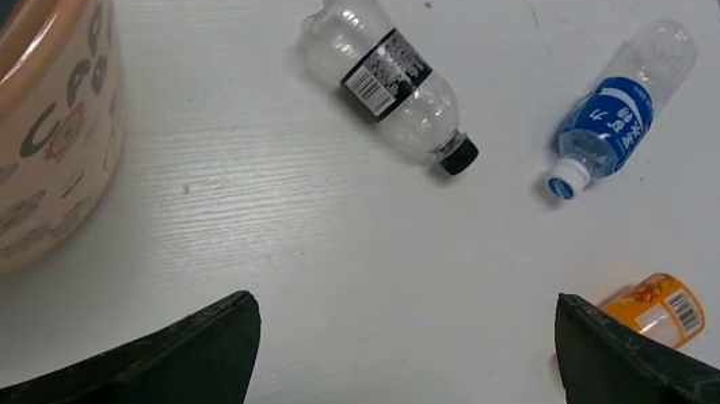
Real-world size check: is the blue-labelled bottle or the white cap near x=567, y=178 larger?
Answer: blue-labelled bottle
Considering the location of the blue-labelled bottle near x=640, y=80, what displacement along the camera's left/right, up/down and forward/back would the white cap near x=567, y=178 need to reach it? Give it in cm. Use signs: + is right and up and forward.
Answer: (+7.3, +9.0, +2.7)
